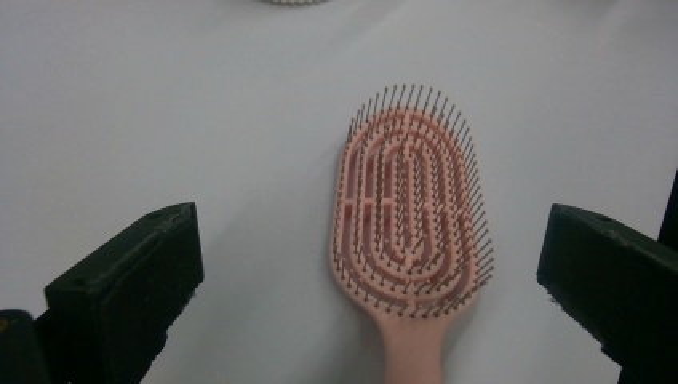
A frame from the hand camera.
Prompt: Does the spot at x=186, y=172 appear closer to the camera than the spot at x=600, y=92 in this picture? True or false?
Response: true

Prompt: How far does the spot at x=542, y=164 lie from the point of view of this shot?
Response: around 20.9 centimetres

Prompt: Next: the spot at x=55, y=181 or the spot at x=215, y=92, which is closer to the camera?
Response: the spot at x=55, y=181

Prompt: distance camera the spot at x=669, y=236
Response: around 18.0 centimetres

